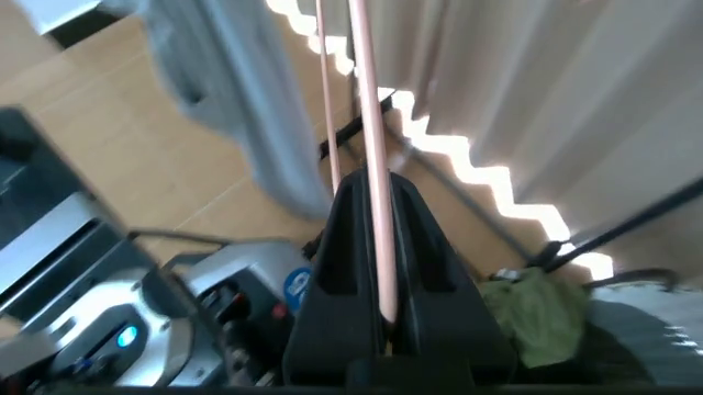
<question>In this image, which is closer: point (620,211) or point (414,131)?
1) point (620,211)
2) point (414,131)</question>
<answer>1</answer>
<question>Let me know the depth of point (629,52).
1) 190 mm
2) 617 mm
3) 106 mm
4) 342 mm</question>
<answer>2</answer>
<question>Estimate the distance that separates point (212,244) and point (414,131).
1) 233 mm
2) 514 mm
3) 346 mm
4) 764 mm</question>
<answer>4</answer>
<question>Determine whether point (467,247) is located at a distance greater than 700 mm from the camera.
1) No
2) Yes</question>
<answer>2</answer>
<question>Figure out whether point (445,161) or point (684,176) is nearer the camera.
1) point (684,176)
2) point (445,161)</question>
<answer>1</answer>
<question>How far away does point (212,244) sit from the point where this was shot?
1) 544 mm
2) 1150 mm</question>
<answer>2</answer>
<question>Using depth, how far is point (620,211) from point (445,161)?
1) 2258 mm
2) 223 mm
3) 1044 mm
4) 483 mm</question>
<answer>4</answer>
